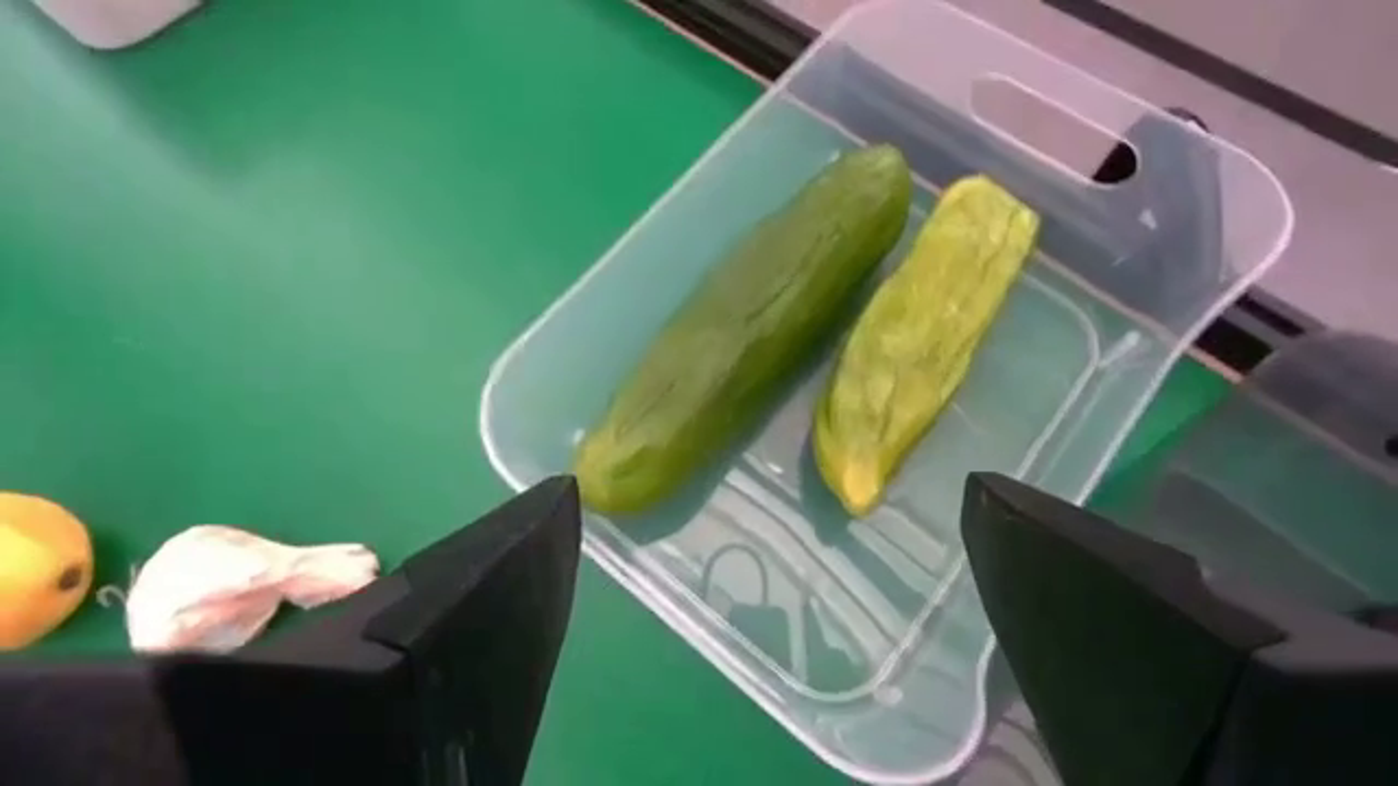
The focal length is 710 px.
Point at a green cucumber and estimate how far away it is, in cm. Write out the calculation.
Pixel: (739, 337)
Edges: (697, 290), (794, 370)
Span in the image = sqrt((794 - 697)^2 + (370 - 290)^2) = 126 px
Real span ≈ 4.2 cm
Distance from the camera = focal length * real span / span in the image = 710 * 4.2 / 126 = 23.7 cm
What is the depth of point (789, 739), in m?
0.216
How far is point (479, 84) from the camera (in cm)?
32.6
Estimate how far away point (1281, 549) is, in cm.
22.7
